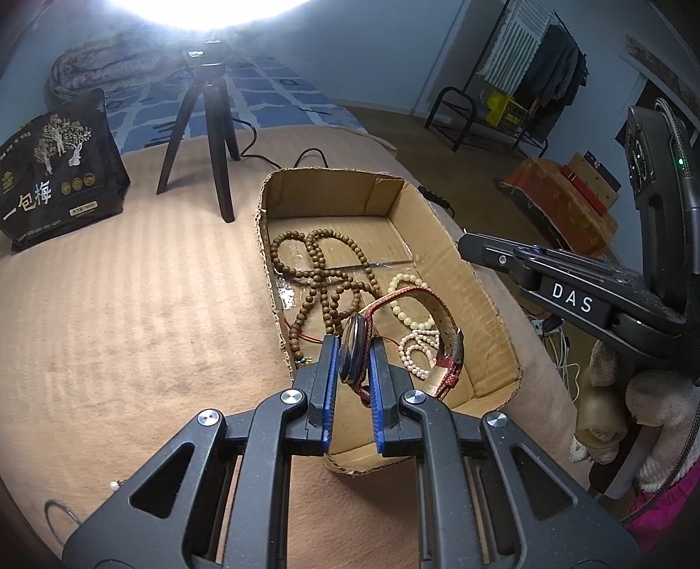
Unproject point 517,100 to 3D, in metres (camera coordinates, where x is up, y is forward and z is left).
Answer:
(1.440, 1.545, -1.374)

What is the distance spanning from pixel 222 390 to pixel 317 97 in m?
0.761

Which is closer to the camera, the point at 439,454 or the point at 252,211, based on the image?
the point at 439,454

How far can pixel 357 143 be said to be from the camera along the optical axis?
47.2cm

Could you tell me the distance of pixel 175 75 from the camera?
23.20 inches

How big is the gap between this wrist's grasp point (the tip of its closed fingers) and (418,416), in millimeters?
64

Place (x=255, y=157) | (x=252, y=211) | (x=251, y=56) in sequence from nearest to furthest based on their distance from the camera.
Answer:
1. (x=252, y=211)
2. (x=255, y=157)
3. (x=251, y=56)

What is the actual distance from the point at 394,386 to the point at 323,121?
0.584 m

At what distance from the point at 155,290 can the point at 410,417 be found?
0.243 metres

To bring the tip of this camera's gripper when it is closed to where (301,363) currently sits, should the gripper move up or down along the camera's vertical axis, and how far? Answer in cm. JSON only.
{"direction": "down", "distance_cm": 3.4}

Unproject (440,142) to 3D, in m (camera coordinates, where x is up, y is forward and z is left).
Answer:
(0.881, 1.561, -0.594)

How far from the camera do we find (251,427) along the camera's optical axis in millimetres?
61

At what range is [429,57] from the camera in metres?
1.392

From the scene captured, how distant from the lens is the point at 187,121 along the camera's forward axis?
228 mm

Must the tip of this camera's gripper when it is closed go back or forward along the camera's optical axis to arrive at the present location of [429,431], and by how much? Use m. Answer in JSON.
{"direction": "back", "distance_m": 0.070}

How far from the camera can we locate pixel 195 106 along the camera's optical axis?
1.553 feet

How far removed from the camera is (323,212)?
305mm

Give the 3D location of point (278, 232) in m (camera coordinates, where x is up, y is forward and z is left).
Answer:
(0.046, 0.275, 0.076)

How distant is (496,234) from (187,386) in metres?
1.225

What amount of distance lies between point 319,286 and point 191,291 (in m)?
0.122

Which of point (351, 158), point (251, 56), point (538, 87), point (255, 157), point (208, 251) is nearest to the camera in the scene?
point (208, 251)

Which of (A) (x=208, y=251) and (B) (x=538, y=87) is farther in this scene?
(B) (x=538, y=87)

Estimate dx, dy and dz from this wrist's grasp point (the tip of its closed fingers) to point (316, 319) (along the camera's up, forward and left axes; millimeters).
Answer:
(-3, 101, 29)

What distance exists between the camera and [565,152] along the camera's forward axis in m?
1.883

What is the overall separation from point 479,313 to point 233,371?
21.9 cm

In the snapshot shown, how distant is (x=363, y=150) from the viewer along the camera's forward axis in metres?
0.460

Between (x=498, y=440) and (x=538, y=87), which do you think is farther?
(x=538, y=87)
